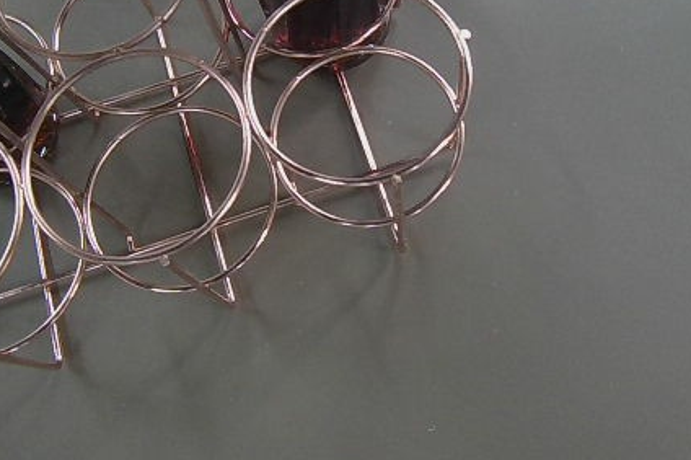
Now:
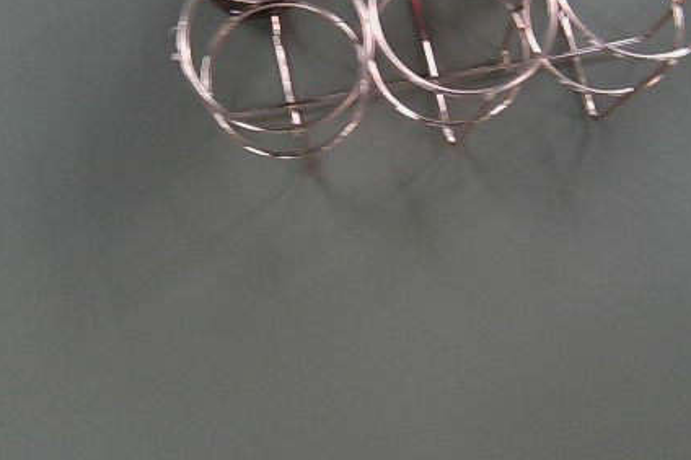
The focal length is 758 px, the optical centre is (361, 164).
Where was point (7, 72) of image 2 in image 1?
out of view
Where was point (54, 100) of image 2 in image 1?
out of view
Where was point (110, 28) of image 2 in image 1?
out of view
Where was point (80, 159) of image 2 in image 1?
out of view
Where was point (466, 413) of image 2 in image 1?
out of view
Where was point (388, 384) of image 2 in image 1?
out of view
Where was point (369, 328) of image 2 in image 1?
out of view
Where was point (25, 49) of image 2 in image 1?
out of view
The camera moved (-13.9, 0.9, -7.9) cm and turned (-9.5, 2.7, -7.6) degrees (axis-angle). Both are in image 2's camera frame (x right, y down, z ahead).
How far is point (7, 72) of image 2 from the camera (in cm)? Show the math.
Match in image 1: out of view, so can't triangulate
Depth ≈ 46.0 cm
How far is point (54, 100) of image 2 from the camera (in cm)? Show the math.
Match in image 1: out of view, so can't triangulate
Depth ≈ 45.8 cm
